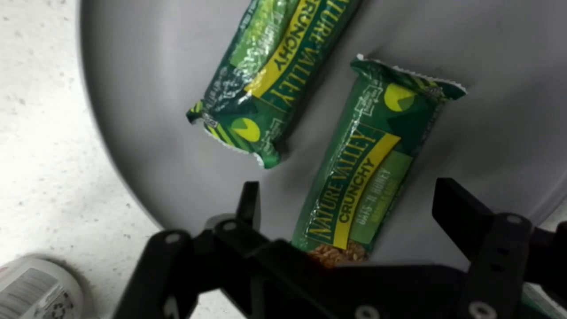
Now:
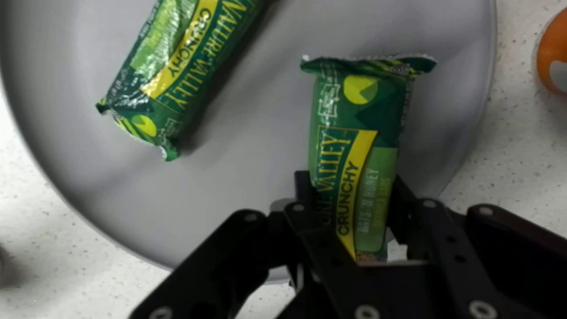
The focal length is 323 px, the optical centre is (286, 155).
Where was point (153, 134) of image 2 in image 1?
[255, 138]
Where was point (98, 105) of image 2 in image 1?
[189, 113]
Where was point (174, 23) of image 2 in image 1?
[280, 8]
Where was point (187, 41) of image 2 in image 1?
[293, 28]
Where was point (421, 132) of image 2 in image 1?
[548, 111]
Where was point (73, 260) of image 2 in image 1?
hidden
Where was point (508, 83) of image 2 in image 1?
out of view
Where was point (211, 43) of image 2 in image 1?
[320, 28]
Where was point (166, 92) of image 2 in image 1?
[272, 88]
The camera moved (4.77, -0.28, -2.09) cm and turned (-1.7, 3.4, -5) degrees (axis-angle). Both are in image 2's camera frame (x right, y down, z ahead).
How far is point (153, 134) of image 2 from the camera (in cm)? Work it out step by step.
In image 1: (255, 138)
Lens distortion: small
With the camera's turn undone = (255, 138) rotated by (1.7, -3.4, 5) degrees = (237, 125)
Shift in x = 237 - 153 = 84 px
Pixels from centre = 237 - 286 = -49 px
Depth = (focal length * move right - pixels from centre * move ahead) / shift = (323 * 4.77 - (-49) * (-2.09)) / 84 = (1540.71 - 102.41) / 84 = 1438.3 / 84 = 17.1 cm
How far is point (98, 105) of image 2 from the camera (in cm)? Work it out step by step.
In image 1: (189, 113)
Lens distortion: small
With the camera's turn undone = (189, 113) rotated by (1.7, -3.4, 5) degrees = (172, 93)
Shift in x = 172 - 98 = 74 px
Pixels from centre = 172 - 286 = -114 px
Depth = (focal length * move right - pixels from centre * move ahead) / shift = (323 * 4.77 - (-114) * (-2.09)) / 74 = (1540.71 - 238.26) / 74 = 1302.45 / 74 = 17.6 cm
